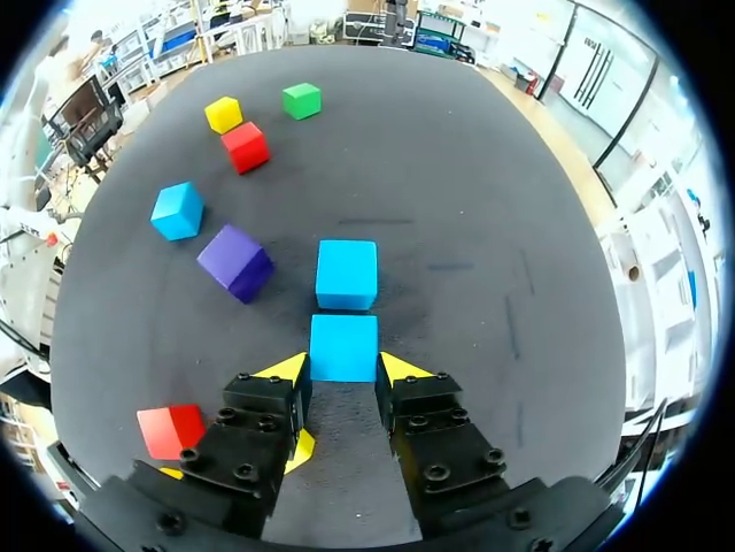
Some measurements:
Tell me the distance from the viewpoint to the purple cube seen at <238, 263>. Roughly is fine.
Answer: 12 cm
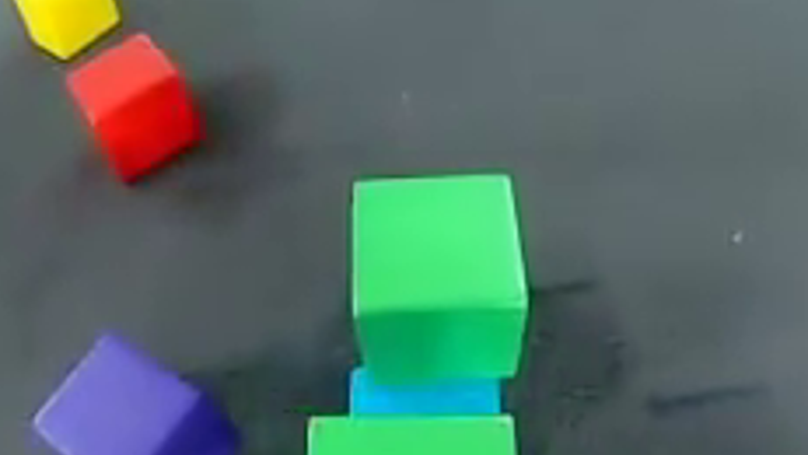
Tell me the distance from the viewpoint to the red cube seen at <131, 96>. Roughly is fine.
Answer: 20 cm
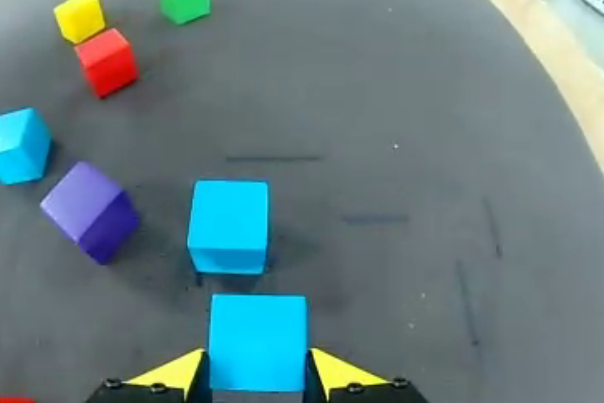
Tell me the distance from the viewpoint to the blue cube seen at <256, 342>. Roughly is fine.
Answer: 10 cm
